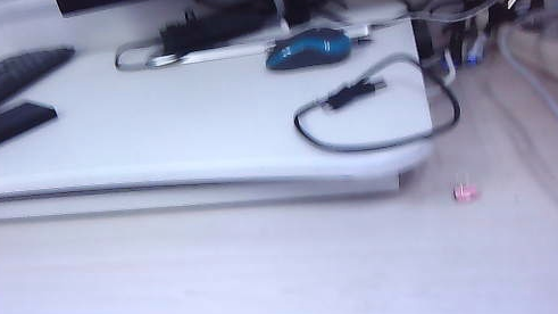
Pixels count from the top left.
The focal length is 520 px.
Tip to tip, the mouse at (307, 49) measures about 9.1 cm.
The width across the mouse at (307, 49) works out to 3.9 cm.
Of the mouse at (307, 49) and the riser at (217, 134), the one sitting further away is the mouse.
